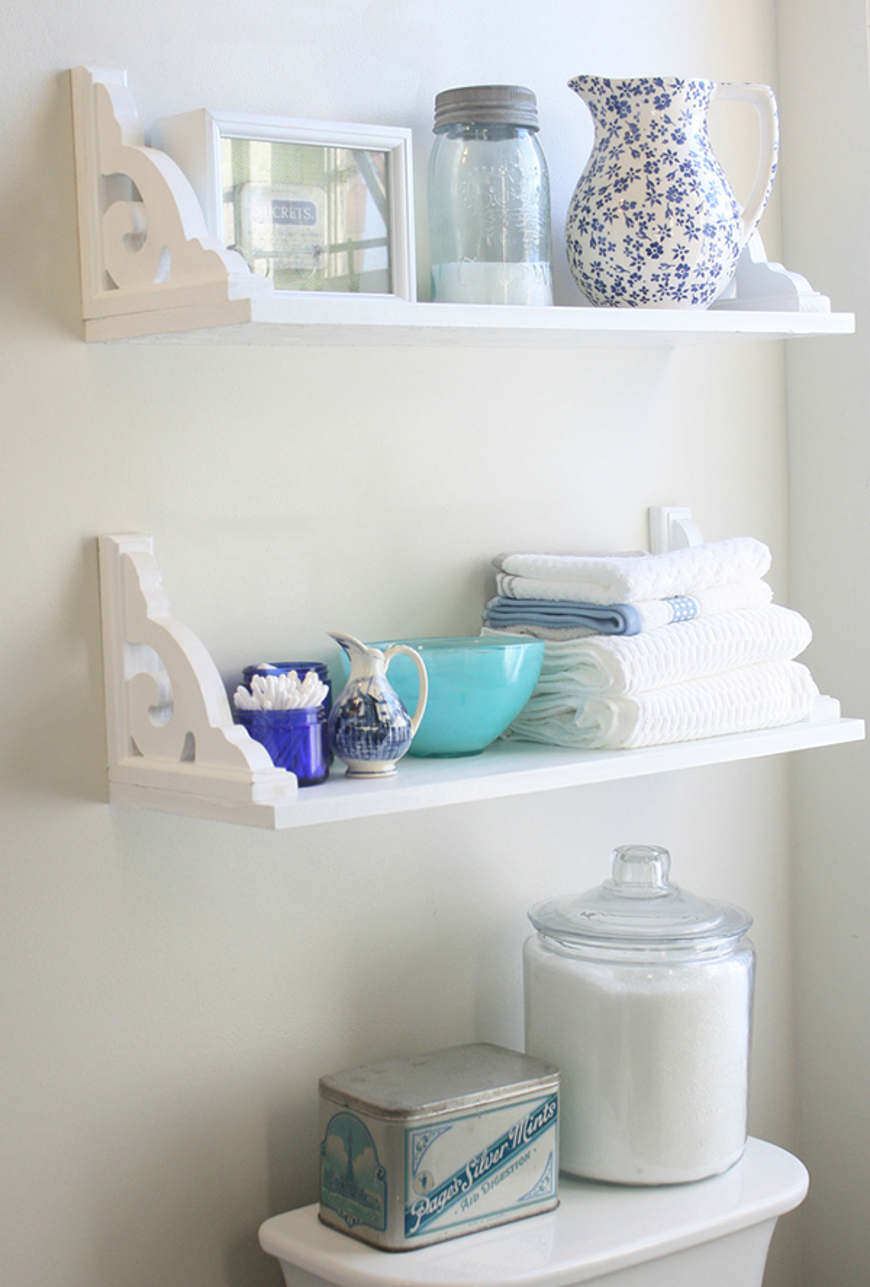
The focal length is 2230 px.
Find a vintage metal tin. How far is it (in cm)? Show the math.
Pixel: (437, 1145)
Edge pixels: (321, 1177), (556, 1113)
Apparent span = √((556 − 321)² + (1177 − 1113)²) = 244 px
True span ≈ 18.5 cm
Depth = focal length × true span ÷ apparent span = 2230 × 18.5 ÷ 244 = 169.1 cm
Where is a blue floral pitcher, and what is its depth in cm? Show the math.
Pixel: (661, 192)
Edge pixels: (638, 305), (682, 79)
Apparent span = √((682 − 638)² + (305 − 79)²) = 230 px
True span ≈ 18.6 cm
Depth = focal length × true span ÷ apparent span = 2230 × 18.6 ÷ 230 = 180.3 cm
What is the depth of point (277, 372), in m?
1.776
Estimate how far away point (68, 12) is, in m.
1.662
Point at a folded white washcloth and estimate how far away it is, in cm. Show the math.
Pixel: (669, 653)
Edge pixels: (538, 679), (808, 627)
Apparent span = √((808 − 538)² + (679 − 627)²) = 275 px
True span ≈ 22.2 cm
Depth = focal length × true span ÷ apparent span = 2230 × 22.2 ÷ 275 = 180.0 cm
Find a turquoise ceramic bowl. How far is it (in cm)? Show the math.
Pixel: (466, 688)
Edge pixels: (406, 708), (543, 660)
Apparent span = √((543 − 406)² + (708 − 660)²) = 145 px
True span ≈ 11.2 cm
Depth = focal length × true span ÷ apparent span = 2230 × 11.2 ÷ 145 = 172.2 cm
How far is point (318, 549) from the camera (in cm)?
180.5
